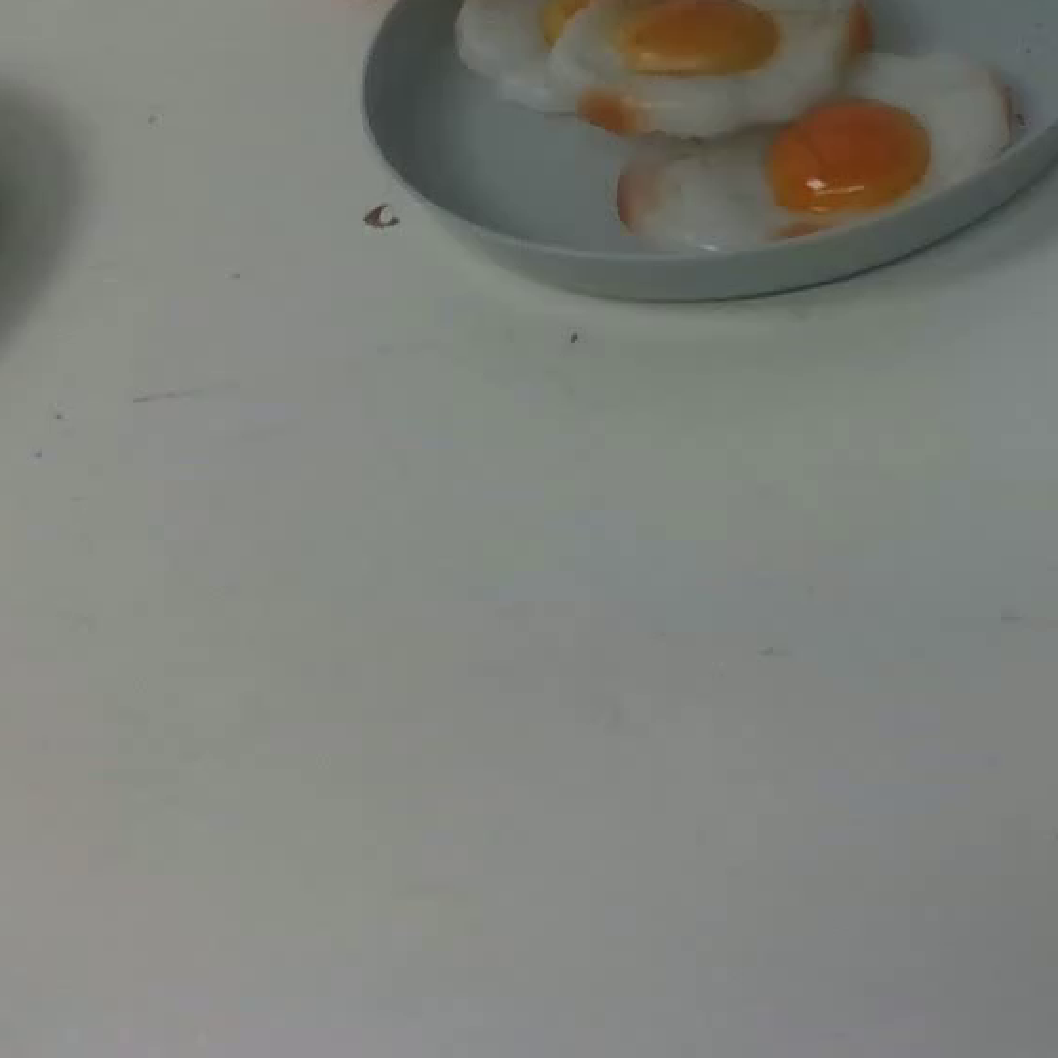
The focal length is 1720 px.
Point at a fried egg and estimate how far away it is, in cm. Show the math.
Position in the image: (908, 132)
Endpoints: (626, 229), (1002, 84)
Size in the image = sqrt((1002 - 626)^2 + (229 - 84)^2) = 403 px
Real size ≈ 9.0 cm
Depth = focal length * real size / size in the image = 1720 * 9.0 / 403 = 38.4 cm
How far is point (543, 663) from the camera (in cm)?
30.5
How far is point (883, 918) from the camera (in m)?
0.259
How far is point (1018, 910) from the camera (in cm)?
25.6
